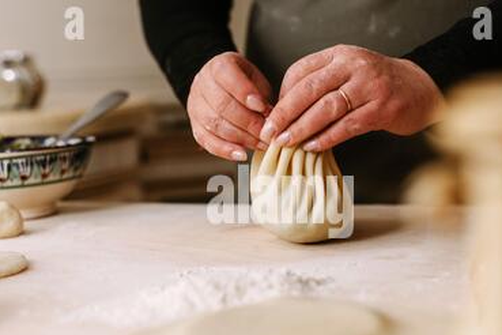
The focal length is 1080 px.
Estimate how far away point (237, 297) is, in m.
0.599
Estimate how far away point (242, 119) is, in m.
0.766
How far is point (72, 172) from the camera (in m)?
0.871
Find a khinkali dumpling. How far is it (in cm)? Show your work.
Pixel: (299, 195)
Edges: (252, 160), (351, 232)
Apparent span = √((351 − 252)² + (232 − 160)²) = 122 px
Physical span ≈ 8.4 cm
Depth = focal length × physical span / apparent span = 1080 × 8.4 / 122 = 74.4 cm
